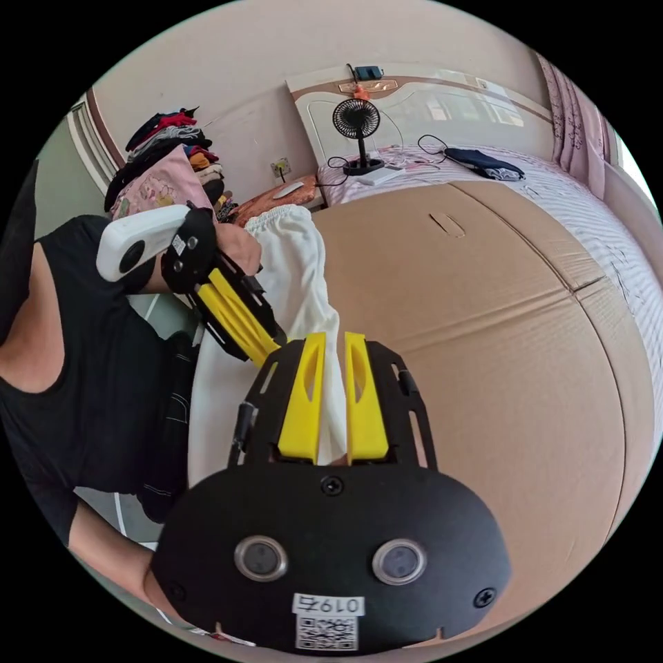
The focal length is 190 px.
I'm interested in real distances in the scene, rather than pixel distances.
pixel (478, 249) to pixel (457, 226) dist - 111 millimetres.
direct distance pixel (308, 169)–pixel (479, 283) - 1549 millimetres.
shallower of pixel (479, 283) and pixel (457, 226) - Pixel (479, 283).
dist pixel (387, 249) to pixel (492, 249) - 263 millimetres.
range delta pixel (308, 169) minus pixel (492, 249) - 830 millimetres.
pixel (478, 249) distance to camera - 356 millimetres.
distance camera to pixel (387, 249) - 421 millimetres.
